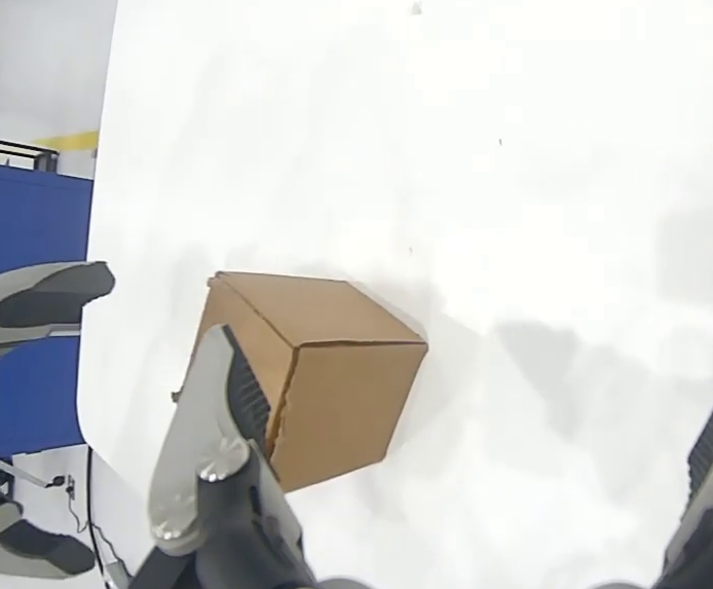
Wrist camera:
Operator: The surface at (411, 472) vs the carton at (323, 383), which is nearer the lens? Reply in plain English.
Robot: Measured from the camera, the closer of the surface at (411, 472) and the carton at (323, 383) is the carton at (323, 383).
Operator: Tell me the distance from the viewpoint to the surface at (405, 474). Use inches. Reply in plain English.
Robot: The depth of the surface at (405, 474) is 10.8 inches.
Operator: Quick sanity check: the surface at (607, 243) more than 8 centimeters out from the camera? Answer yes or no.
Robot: yes
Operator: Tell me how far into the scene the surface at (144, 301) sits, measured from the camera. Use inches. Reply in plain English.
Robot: From the viewpoint of this photo, the surface at (144, 301) is 21.6 inches away.
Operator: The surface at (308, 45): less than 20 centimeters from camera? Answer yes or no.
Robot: no
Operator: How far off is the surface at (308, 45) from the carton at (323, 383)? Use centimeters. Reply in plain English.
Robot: The segment joining the carton at (323, 383) and the surface at (308, 45) has a length of 25.4 centimeters.
